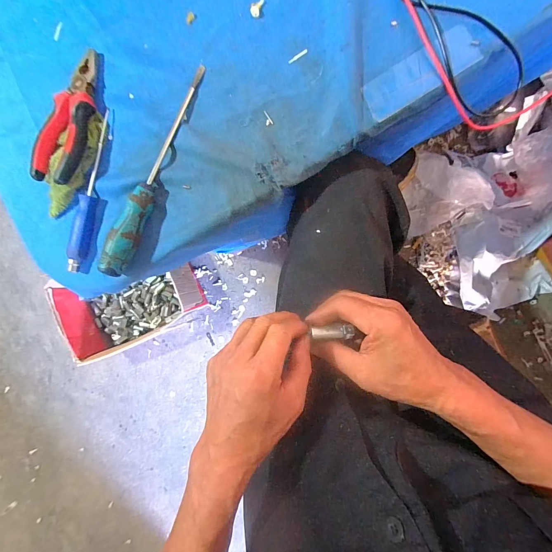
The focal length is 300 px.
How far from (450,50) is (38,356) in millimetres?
1432

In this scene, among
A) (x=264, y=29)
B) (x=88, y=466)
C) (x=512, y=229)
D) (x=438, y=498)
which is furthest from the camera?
(x=88, y=466)

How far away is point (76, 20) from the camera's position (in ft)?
1.193

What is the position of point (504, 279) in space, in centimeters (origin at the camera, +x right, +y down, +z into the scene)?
(62.1, 0.8, 81.7)

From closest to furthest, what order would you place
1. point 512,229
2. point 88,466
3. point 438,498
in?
point 438,498, point 512,229, point 88,466

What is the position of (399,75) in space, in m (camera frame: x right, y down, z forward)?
(0.127, -0.205, 0.307)

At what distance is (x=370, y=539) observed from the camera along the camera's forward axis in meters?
0.227

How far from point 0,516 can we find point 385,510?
5.336 ft

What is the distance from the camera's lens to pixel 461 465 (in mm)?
258

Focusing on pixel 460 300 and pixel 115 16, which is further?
pixel 460 300

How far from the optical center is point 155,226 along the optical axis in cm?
34.8

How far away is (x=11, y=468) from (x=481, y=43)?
173.9 centimetres

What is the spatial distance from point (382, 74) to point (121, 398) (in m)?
1.198

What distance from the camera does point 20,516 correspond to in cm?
114.9

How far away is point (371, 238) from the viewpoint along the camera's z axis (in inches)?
13.48

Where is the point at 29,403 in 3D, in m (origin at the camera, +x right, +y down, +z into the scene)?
(-0.921, 0.476, 1.123)

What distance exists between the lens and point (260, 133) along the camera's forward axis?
1.075 feet

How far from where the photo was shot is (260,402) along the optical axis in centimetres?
24.0

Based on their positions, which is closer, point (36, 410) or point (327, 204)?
point (327, 204)

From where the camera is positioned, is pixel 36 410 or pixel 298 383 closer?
pixel 298 383

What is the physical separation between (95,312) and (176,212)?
85.8 centimetres

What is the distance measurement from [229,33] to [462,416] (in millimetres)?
447

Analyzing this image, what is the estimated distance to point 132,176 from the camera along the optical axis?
352 millimetres
